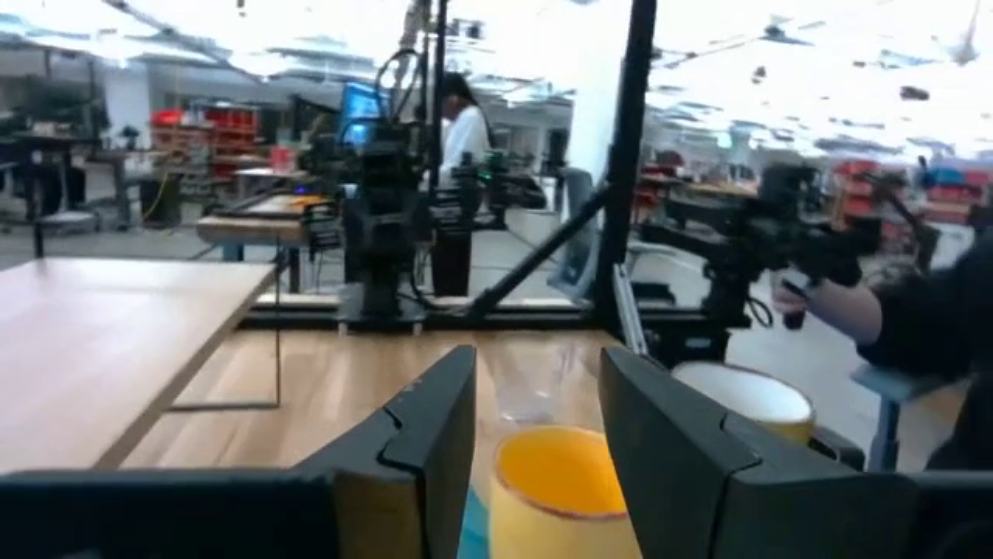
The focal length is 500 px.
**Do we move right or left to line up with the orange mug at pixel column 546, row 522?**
right

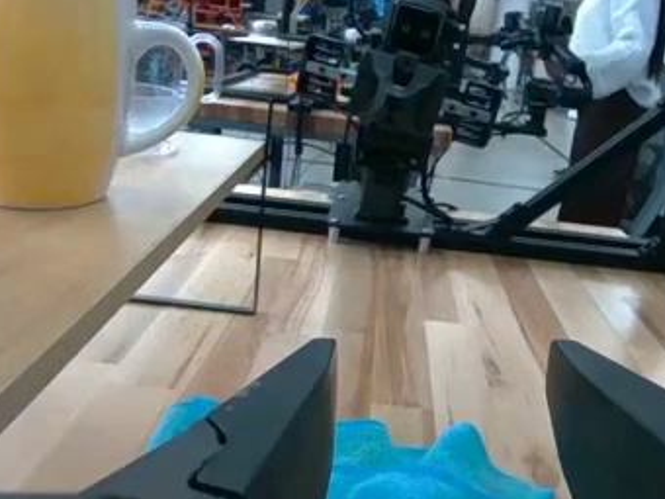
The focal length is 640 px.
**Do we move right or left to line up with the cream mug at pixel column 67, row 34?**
left

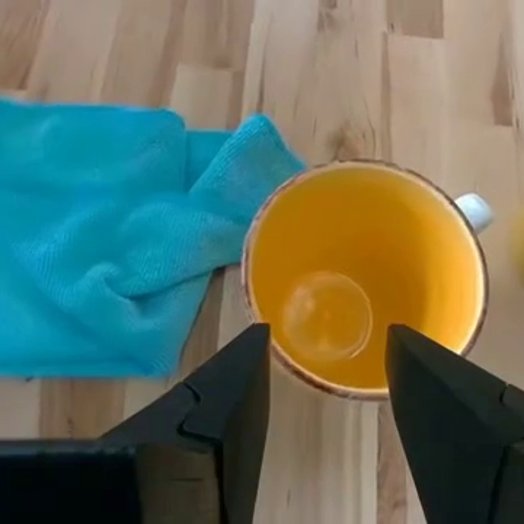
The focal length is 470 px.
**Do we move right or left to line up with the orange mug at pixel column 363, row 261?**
right

